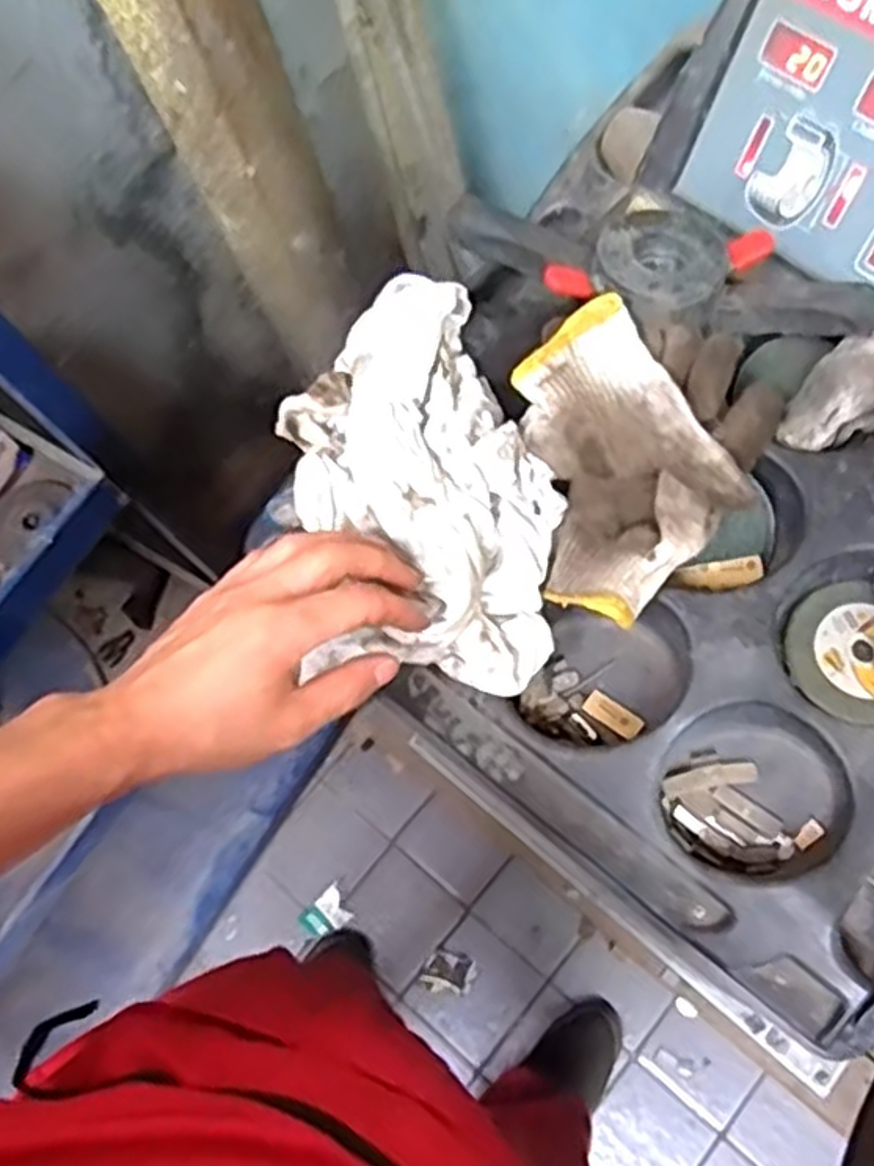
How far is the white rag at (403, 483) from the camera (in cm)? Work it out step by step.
Edges: (416, 274), (458, 682)
Actual size ≈ 25.3 cm
Apparent size = √((458 - 416)² + (682 - 274)²) = 410 px
Focal length ≈ 960 px
Depth = focal length · actual size / apparent size = 960 · 25.3 / 410 = 59.2 cm
